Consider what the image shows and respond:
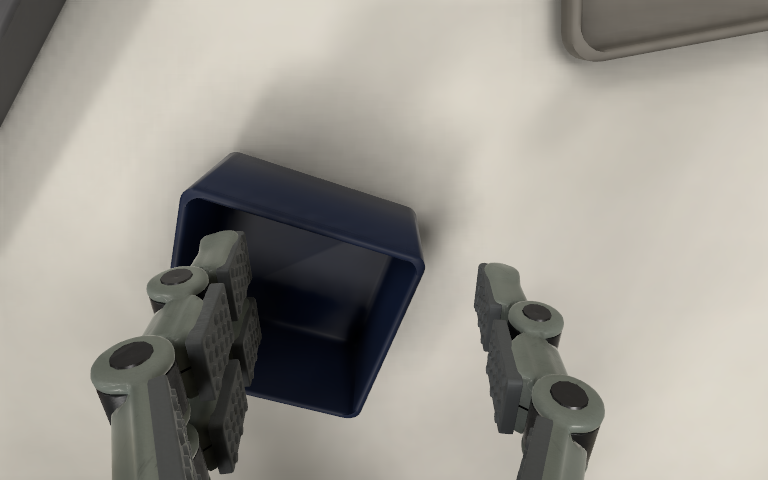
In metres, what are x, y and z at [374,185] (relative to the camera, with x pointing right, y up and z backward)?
(-0.004, 0.025, -0.194)

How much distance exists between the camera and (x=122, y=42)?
0.549ft

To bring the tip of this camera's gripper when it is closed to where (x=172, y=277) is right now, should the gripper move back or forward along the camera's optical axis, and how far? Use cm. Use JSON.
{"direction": "back", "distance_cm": 3.4}

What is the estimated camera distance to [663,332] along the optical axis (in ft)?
0.766

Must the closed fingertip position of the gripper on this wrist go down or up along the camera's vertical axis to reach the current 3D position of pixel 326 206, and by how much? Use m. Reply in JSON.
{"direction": "up", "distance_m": 0.032}

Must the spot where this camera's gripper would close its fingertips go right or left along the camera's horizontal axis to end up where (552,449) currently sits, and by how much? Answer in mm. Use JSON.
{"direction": "right", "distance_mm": 39}

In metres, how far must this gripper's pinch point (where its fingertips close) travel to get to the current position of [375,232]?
0.027

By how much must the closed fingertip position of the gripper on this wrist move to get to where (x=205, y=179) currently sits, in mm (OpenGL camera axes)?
(-57, 41, -7)

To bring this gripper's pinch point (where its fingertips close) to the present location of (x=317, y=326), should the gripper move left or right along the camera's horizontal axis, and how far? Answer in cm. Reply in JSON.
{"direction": "left", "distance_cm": 2.9}

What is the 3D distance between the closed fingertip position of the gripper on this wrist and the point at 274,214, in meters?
0.042

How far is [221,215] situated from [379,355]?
96 millimetres

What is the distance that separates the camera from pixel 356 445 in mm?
275

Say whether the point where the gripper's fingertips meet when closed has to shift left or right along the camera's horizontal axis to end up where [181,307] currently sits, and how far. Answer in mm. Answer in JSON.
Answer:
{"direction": "left", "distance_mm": 42}

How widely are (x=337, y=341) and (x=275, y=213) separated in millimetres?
106

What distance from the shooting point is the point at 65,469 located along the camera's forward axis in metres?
0.285

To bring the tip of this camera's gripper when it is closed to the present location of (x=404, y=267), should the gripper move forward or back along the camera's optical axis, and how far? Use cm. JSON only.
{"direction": "forward", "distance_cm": 3.3}

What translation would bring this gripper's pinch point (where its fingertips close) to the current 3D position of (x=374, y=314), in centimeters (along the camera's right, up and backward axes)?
(0.2, -1.8, -6.7)

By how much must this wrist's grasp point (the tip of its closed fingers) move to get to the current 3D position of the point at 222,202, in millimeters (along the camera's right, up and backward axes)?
(-49, 32, 0)

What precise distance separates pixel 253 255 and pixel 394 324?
0.272 feet

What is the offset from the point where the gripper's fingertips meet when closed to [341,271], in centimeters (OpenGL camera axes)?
(-1.5, 0.3, -6.7)
